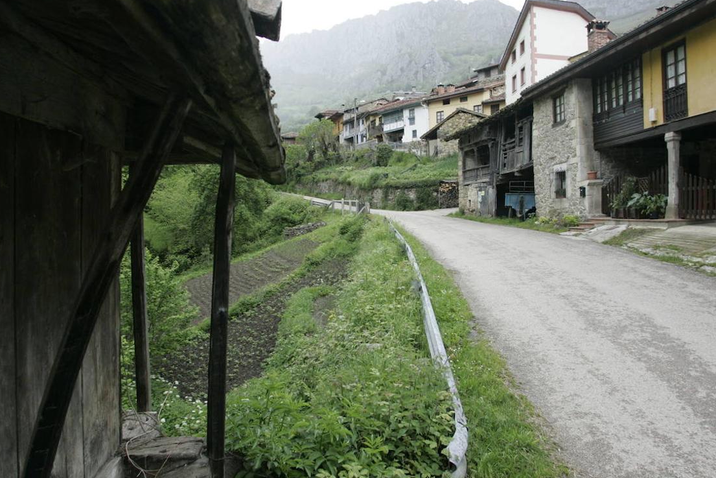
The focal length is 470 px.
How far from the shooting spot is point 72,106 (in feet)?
6.63

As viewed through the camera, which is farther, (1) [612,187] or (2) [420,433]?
(1) [612,187]

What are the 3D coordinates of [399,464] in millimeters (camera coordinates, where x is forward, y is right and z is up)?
(3311, 288, -1567)

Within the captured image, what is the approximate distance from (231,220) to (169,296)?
679cm

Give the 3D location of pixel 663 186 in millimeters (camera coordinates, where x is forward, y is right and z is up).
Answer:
(13759, 8882, 1536)

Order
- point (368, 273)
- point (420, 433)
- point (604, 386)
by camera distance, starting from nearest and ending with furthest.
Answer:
point (420, 433) → point (604, 386) → point (368, 273)

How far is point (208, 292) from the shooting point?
17.3 m

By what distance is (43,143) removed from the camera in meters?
1.99

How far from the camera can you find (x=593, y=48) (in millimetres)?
19971

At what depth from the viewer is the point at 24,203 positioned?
1887 mm

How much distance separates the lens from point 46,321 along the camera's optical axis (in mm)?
2086

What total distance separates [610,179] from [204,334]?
13837mm

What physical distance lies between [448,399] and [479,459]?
25.5 inches

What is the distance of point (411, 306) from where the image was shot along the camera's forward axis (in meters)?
7.34

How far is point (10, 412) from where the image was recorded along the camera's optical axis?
6.13 feet

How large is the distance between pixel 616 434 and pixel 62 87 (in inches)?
174

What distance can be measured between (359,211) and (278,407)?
78.0ft

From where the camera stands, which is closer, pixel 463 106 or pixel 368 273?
pixel 368 273

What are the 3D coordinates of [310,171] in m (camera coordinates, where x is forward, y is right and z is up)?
(57.42, -5.79, 8.26)

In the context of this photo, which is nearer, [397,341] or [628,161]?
[397,341]

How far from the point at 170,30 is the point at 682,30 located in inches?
606

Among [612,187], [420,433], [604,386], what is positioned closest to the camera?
[420,433]

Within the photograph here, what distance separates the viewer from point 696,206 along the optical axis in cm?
1247
